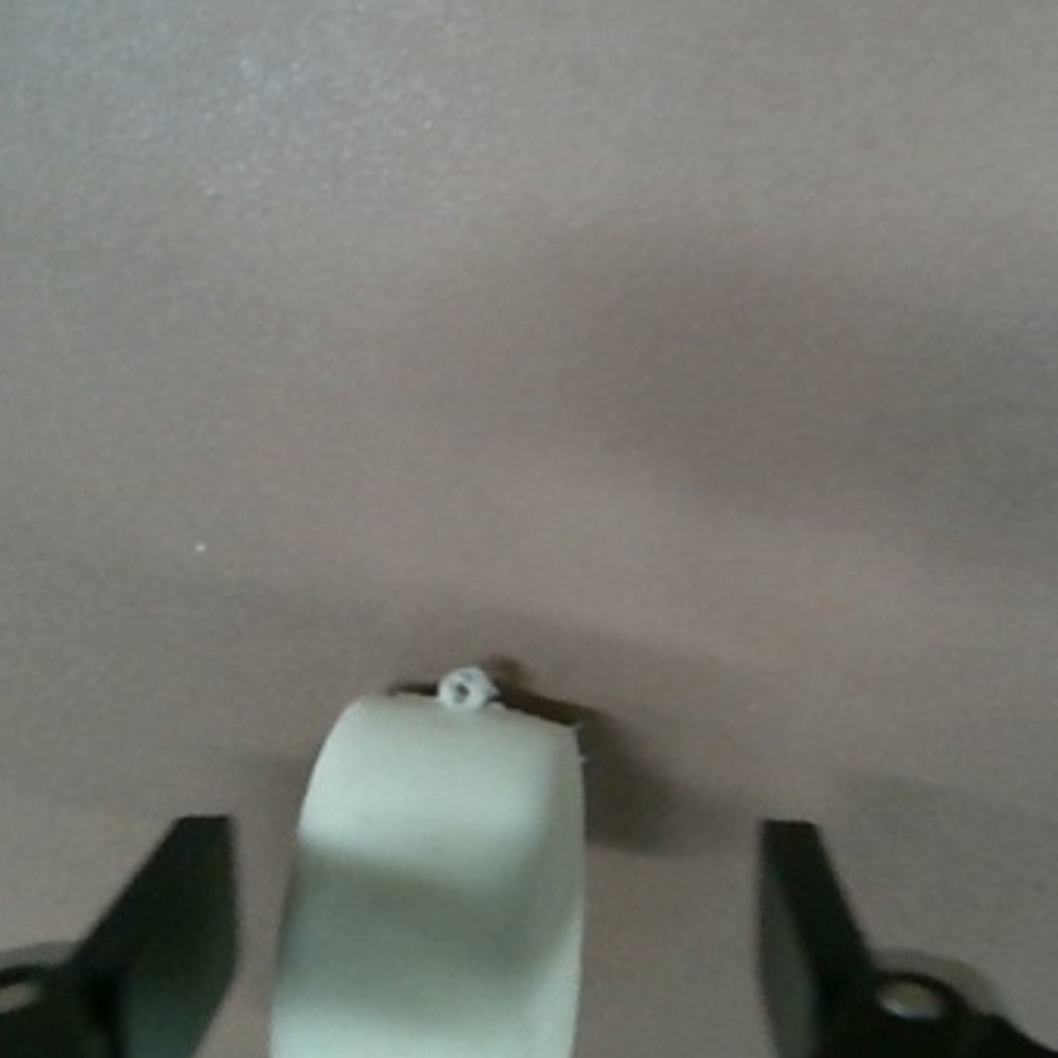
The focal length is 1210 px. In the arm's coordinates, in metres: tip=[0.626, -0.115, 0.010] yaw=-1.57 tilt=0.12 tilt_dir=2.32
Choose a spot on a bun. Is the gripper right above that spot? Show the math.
Bun: at (432, 931)
Spot straight below the gripper: (492, 917)
Gap right in the picture ≈ -0.002 m
Gap up in the picture ≈ 0.013 m
Picture right, in the arm's axes = (cos(yaw), sin(yaw)) = (cos(-1.57), sin(-1.57)) = (0.001, -1.000)
Picture up, in the arm's axes = (-sin(yaw), cos(yaw)) = (1.000, 0.001)
Move = gap right * picture right + gap up * picture up = -0.002 * (0.001, -1.000) + 0.013 * (1.000, 0.001) = (0.013, 0.002) m
Goal = tip + move = (0.626, -0.115) + (0.013, 0.002) = (0.639, -0.113) m
Distance to move = sqrt(0.013^2 + 0.002^2) = 0.013 m
Lined up (within 0.02 m)? 0.013 < 0.02, so yes
